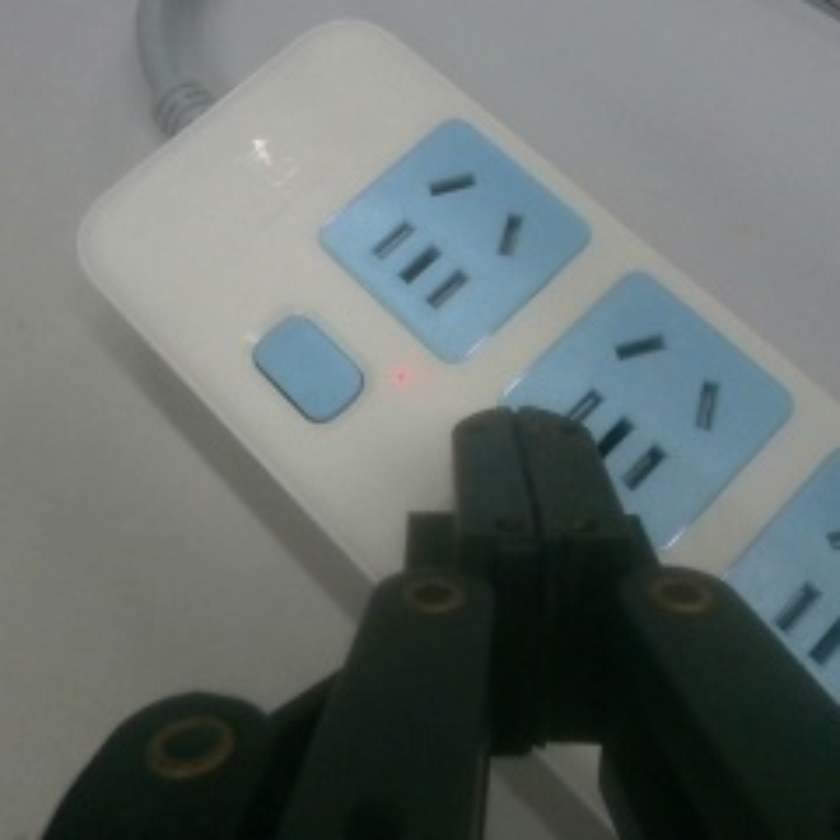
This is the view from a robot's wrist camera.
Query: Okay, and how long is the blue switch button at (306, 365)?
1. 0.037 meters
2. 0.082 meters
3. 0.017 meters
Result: 3
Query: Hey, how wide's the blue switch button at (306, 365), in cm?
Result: 1.1 centimeters
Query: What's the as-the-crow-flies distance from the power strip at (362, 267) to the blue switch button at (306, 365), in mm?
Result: 19 millimeters
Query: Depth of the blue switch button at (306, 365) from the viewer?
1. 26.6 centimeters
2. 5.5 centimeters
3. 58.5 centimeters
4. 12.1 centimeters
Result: 4
